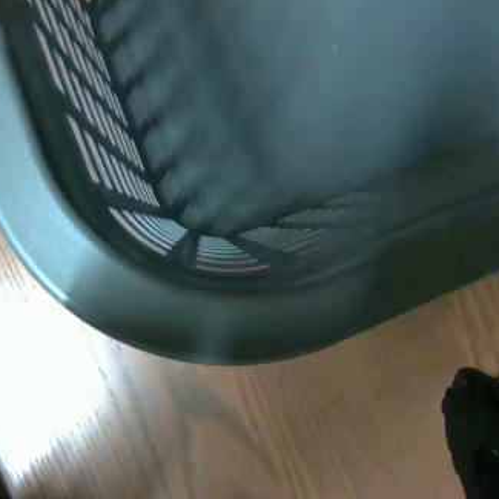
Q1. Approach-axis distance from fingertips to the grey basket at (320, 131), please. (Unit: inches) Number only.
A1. 13.0

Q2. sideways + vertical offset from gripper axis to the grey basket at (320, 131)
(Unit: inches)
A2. right by 3.9 / down by 1.5

